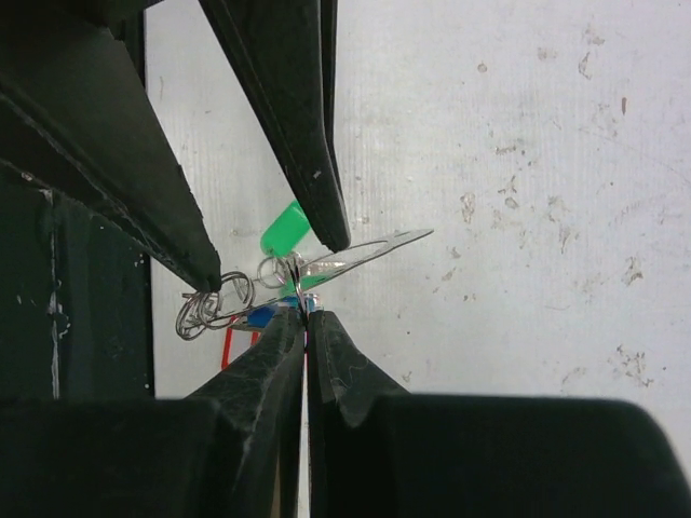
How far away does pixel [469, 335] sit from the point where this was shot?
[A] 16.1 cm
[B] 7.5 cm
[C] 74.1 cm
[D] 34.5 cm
D

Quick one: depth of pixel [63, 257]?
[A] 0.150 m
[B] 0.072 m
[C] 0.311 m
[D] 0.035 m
C

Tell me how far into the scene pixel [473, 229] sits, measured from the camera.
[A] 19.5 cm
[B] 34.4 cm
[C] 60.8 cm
B

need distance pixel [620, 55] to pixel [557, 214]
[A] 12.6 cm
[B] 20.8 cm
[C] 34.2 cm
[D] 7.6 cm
A

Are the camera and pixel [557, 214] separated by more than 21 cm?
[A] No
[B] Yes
B

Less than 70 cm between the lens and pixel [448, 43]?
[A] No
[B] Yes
B

